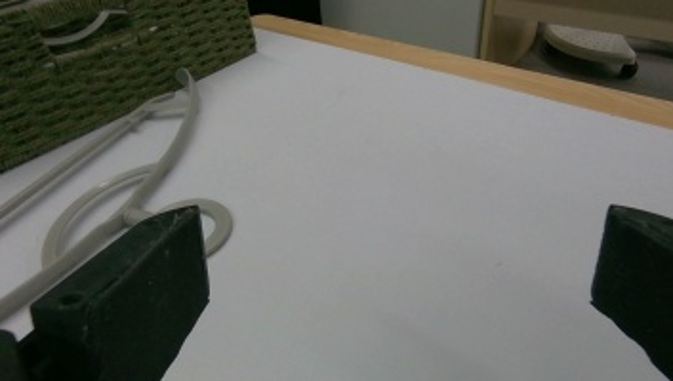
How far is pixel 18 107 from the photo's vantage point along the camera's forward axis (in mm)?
381

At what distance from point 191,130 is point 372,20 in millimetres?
1381

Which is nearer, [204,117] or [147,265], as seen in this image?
[147,265]

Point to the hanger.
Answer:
[130,214]

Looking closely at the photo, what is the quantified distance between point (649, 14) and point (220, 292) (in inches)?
55.20

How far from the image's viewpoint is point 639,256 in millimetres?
75

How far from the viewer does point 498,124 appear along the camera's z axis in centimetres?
36.9

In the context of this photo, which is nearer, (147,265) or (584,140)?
(147,265)

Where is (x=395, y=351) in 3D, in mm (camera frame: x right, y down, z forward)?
(32, 86, 218)

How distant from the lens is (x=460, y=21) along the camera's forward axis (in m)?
1.428

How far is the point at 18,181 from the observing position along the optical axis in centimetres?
37.8

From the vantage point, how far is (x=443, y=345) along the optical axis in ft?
0.711

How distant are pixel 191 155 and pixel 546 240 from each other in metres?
0.301

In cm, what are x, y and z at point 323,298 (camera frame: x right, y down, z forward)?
(-0.8, 6.5, 25.0)

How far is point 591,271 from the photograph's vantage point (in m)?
0.241

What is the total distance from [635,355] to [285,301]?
0.625ft

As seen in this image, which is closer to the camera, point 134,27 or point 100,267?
point 100,267

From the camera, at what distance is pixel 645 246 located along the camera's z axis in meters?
0.074
